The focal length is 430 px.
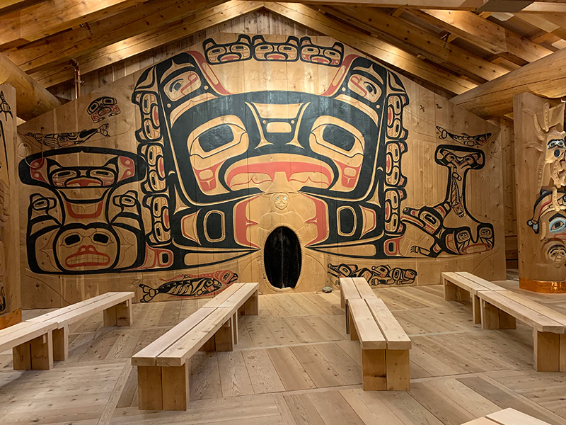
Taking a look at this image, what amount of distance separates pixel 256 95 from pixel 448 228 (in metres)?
3.66

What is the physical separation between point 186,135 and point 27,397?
417 cm

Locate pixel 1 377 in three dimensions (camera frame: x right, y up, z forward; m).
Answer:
(-2.14, -1.25, 3.24)

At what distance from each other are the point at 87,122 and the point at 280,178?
9.37ft

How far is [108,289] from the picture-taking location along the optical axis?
597 centimetres

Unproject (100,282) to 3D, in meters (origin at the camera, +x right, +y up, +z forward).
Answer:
(-2.54, -0.98, 5.96)

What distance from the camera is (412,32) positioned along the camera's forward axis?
6.41 meters

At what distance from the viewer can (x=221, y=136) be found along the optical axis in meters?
6.37

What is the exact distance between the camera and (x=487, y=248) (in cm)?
690

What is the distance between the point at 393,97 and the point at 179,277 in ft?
14.1

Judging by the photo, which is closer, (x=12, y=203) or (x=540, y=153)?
(x=12, y=203)

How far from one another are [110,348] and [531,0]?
495 cm

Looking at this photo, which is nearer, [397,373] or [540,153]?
[397,373]

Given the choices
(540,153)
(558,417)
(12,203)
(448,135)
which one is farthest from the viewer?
(448,135)

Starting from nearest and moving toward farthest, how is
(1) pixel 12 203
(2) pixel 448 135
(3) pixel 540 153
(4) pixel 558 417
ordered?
(4) pixel 558 417 < (1) pixel 12 203 < (3) pixel 540 153 < (2) pixel 448 135

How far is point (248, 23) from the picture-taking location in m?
6.91

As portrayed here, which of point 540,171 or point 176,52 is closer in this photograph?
point 540,171

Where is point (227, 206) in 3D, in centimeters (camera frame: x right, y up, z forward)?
(-82, 9, 632)

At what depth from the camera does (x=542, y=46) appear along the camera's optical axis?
19.4ft

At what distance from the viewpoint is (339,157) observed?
6611 mm

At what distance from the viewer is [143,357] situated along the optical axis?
2.54 m

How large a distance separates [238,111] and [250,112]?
0.18 m

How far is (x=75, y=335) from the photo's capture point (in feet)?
14.4
